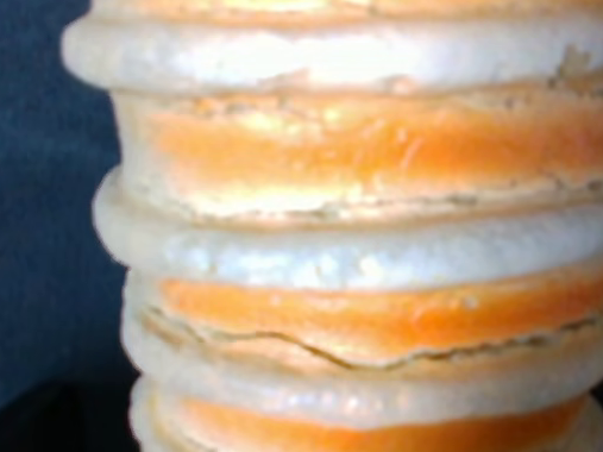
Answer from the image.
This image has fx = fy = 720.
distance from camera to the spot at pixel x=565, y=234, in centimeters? Estimated at 7.1 cm.
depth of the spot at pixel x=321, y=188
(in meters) Its depth is about 0.069 m.
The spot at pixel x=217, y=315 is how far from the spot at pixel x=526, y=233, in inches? They're about 1.3 in apart.
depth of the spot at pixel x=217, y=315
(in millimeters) About 75 mm from the camera.
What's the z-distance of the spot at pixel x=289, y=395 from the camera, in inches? About 2.8 in.
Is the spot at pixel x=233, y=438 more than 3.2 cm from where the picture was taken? Yes
